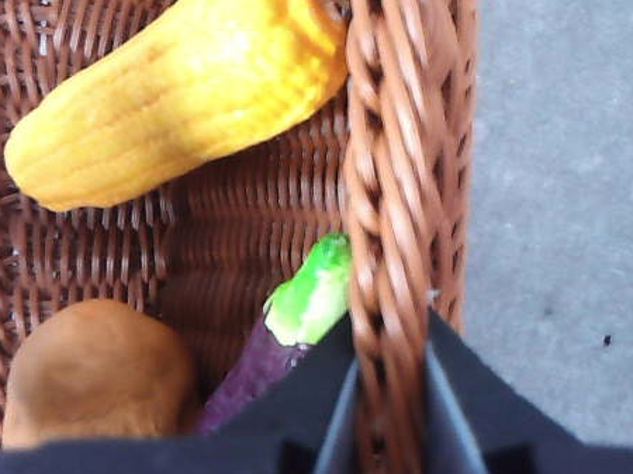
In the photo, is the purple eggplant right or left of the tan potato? right
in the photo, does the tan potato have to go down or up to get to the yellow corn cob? up
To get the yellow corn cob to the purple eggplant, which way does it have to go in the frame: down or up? down
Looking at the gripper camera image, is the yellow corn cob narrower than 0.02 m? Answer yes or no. No.
